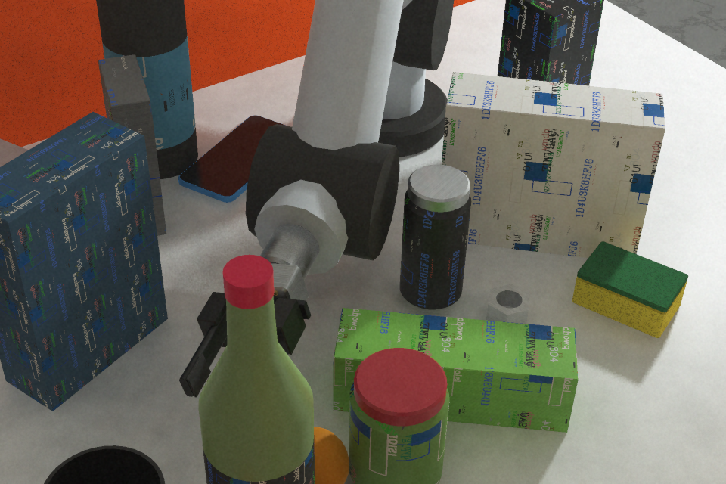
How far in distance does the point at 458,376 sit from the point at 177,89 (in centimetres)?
45.8

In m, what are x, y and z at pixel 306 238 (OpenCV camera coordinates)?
(-0.049, -0.003, 0.980)

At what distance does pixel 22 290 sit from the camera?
88.2 cm

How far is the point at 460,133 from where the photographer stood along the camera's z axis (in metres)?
1.074

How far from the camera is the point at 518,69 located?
120.4 centimetres

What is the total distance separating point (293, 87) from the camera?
54.53 inches

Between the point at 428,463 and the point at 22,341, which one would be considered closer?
the point at 428,463

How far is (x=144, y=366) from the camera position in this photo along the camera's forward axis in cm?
101.6

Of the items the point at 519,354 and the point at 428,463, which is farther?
the point at 519,354

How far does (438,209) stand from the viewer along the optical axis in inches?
39.30

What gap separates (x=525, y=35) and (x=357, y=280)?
317mm

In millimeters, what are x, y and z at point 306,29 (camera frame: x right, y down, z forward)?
(-80, -302, 1589)

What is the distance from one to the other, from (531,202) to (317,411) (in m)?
0.310

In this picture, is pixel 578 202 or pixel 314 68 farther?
pixel 578 202

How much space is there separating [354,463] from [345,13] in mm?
406

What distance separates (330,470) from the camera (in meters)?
0.873

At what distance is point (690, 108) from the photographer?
53.76 inches
